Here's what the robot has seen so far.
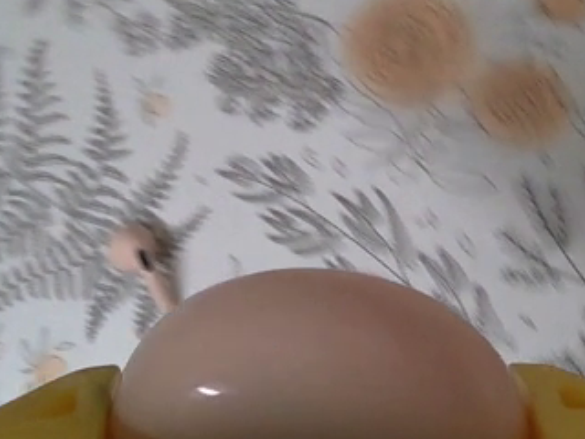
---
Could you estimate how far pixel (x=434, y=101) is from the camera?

Roughly 9.2 in.

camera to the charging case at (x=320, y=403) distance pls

It's roughly 2.8 in from the lens.

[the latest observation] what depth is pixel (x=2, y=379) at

Around 10.3 in.

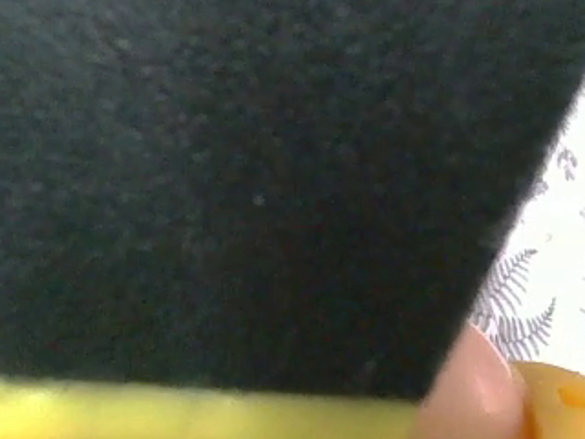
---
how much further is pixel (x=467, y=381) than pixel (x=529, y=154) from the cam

1.4 in, approximately.

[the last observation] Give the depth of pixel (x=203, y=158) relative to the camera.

Maybe 1.7 in.

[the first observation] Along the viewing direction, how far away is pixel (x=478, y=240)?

8.9 in.

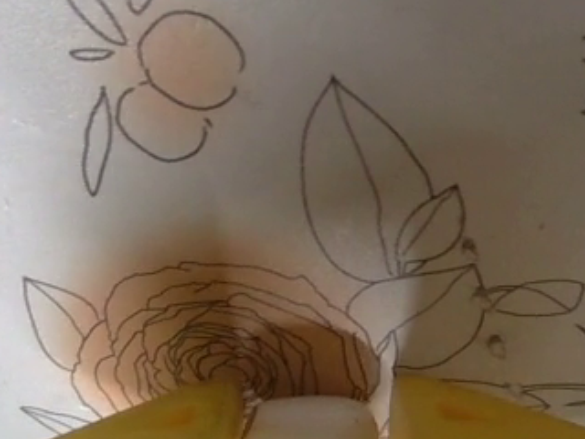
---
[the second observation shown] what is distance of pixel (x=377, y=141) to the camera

Looks like 1.7 in.

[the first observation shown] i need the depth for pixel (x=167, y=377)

2.9 in from the camera.

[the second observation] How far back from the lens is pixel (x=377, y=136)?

That's 1.7 in.

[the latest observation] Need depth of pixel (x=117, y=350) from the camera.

Roughly 3.7 in from the viewpoint.

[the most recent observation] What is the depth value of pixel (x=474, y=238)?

I'd say 3.1 in.

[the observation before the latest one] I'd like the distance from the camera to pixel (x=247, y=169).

Around 1.7 in.

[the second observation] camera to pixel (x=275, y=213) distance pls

It's 1.8 in away.

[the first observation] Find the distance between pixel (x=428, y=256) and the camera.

The depth is 9.0 in.

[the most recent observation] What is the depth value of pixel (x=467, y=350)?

The depth is 3.5 in.

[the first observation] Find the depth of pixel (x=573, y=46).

The camera is 8.8 in from pixel (x=573, y=46).

